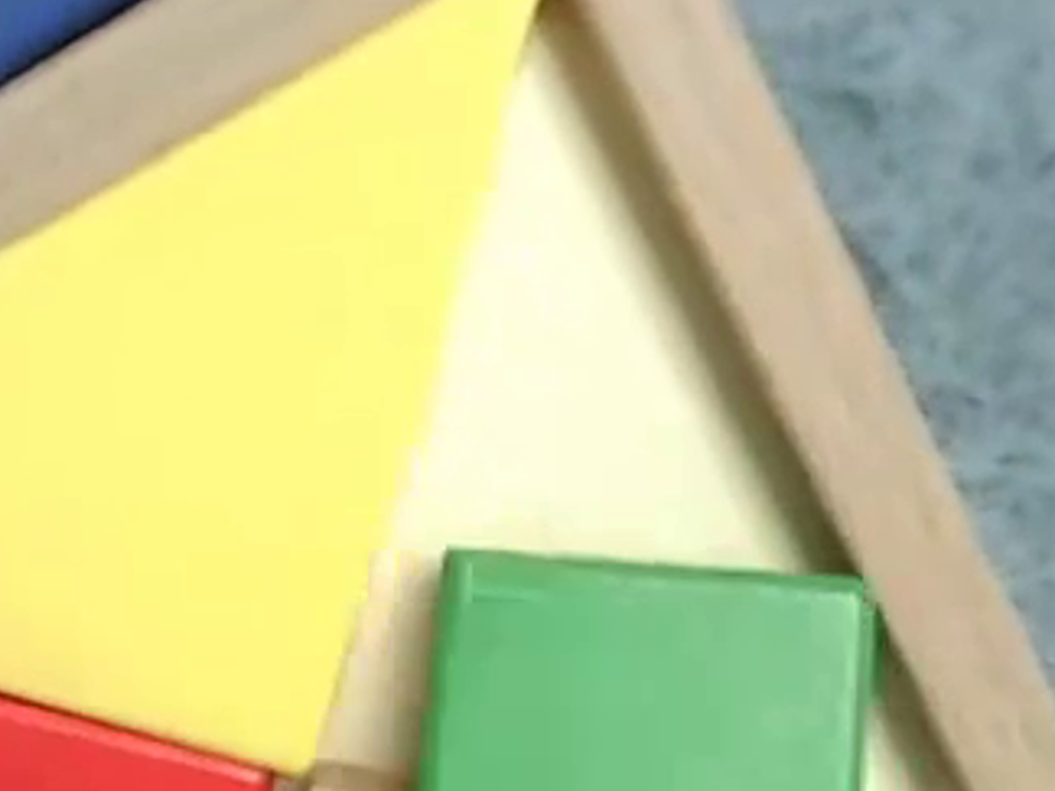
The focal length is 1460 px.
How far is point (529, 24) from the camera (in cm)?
11.9
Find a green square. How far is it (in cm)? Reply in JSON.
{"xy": [646, 730], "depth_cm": 12.2}
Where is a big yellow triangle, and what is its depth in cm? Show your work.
Pixel: (89, 486)
Endpoints: (26, 239), (317, 736)
Span in the image = sqrt((317 - 26)^2 + (736 - 239)^2) = 576 px
Actual span: about 4.9 cm
Distance = focal length * actual span / span in the image = 1460 * 4.9 / 576 = 12.4 cm
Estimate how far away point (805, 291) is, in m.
0.121
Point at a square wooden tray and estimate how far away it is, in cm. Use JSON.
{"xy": [675, 382], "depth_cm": 12.4}
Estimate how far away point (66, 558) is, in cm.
12.7
